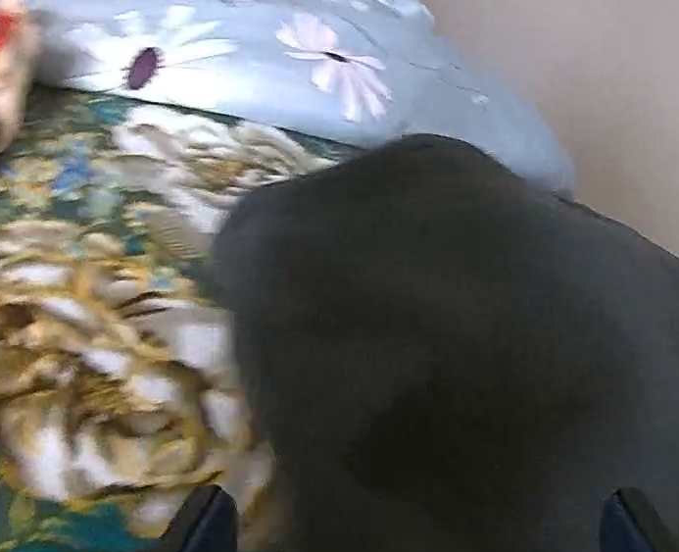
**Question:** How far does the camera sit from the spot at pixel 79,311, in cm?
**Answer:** 29.7

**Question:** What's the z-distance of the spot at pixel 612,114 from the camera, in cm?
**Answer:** 198.2

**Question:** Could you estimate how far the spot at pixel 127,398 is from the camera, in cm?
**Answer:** 27.3

